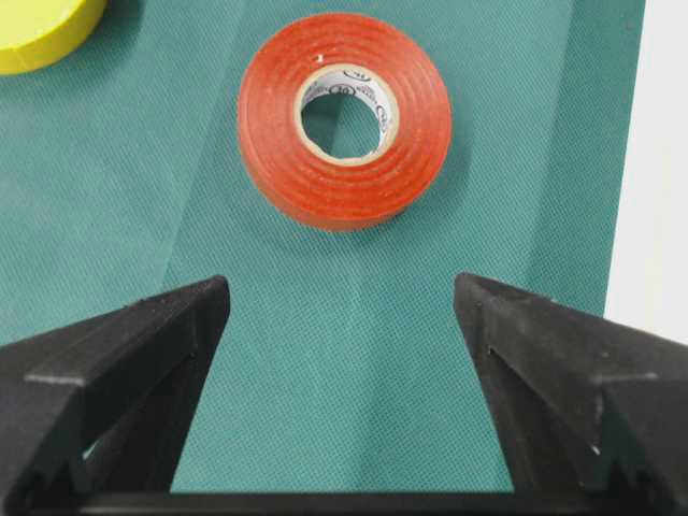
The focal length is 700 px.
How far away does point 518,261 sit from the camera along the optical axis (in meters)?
0.257

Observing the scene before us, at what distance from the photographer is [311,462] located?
0.234 m

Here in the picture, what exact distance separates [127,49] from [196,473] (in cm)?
15.0

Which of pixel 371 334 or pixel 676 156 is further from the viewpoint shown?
pixel 676 156

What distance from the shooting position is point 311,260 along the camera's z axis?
24.6 cm

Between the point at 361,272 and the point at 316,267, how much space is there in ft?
0.053

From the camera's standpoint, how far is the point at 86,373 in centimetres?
9.0

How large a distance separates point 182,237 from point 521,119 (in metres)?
0.135

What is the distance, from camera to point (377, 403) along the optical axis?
0.791ft

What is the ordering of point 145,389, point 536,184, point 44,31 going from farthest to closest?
point 536,184 > point 44,31 > point 145,389

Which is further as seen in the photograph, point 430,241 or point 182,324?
point 430,241

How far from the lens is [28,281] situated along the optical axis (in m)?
0.231

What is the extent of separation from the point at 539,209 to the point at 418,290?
5.7 cm

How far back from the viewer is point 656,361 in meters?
0.094

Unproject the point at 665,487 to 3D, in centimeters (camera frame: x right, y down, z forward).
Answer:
(3.6, 2.4, 7.7)

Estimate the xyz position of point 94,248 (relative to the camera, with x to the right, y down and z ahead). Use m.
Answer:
(-0.083, -0.006, 0.236)

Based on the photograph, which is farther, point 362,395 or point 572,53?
point 572,53

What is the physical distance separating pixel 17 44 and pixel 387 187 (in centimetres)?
12.9

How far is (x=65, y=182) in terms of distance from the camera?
239mm

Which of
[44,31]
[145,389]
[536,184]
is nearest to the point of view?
[145,389]

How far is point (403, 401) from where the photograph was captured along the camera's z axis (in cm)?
24.2

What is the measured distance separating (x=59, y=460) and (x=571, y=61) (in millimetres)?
252

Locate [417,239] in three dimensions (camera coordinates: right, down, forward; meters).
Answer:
(0.028, -0.010, 0.253)
